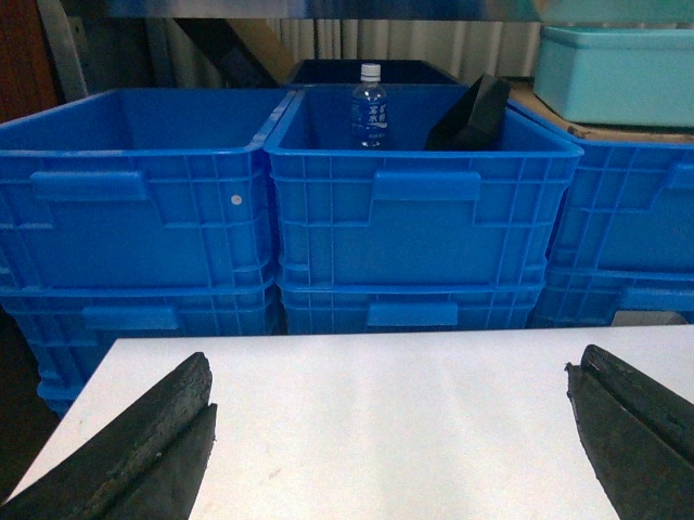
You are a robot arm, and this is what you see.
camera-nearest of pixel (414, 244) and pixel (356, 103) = Pixel (414, 244).
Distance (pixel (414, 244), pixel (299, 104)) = 31.9 cm.
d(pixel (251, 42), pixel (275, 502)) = 119.1 cm.
